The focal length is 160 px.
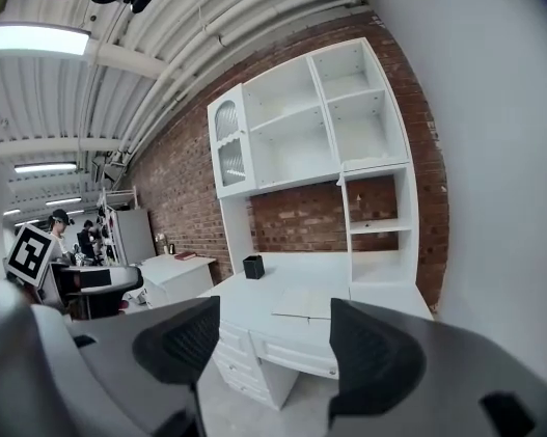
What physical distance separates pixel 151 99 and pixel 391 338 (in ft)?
7.25

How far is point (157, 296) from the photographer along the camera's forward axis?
4.221ft

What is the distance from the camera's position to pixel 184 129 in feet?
5.16

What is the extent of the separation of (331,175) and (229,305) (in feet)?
2.50

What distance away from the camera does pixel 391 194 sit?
2.514 ft

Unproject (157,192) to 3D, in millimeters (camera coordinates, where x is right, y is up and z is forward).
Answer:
(-1787, 411, 2081)

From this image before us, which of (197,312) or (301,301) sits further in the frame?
(301,301)

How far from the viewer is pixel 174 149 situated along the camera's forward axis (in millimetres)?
1710

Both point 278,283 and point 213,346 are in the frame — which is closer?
point 213,346

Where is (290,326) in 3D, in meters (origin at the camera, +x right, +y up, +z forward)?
(0.058, -0.372, 0.474)

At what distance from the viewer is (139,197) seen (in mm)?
2533

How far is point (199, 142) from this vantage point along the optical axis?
145.7 centimetres

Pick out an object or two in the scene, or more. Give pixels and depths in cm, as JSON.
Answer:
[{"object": "notebook", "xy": [305, 303], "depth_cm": 58.4}]

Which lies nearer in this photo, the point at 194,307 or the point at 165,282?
the point at 194,307

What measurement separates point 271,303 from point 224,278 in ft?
3.58

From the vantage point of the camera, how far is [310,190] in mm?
996

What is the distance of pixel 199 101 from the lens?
1406 mm

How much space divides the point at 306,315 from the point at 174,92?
218.5 centimetres
